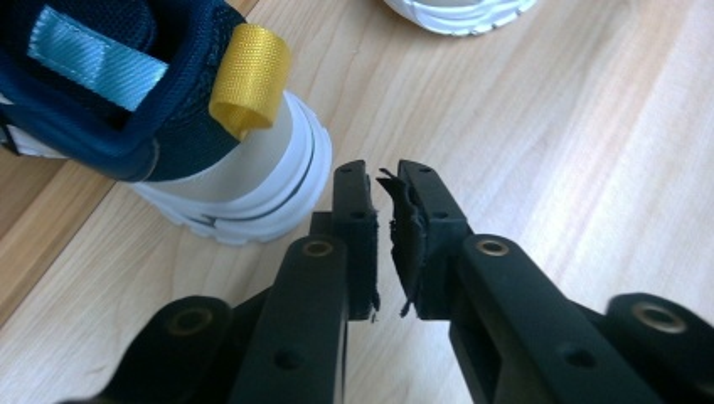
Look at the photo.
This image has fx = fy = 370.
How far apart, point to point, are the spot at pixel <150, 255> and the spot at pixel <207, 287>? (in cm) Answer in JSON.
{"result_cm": 3.3}
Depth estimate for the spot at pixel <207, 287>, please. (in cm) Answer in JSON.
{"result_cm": 17.4}
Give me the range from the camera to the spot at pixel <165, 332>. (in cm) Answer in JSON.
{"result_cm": 5.8}
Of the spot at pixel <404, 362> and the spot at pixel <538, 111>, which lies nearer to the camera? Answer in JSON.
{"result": "spot at pixel <404, 362>"}
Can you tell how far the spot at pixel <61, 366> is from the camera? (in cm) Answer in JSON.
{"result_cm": 16.5}
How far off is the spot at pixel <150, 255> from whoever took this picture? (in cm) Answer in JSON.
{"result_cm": 17.7}
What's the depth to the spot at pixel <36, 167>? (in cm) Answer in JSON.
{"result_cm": 18.3}
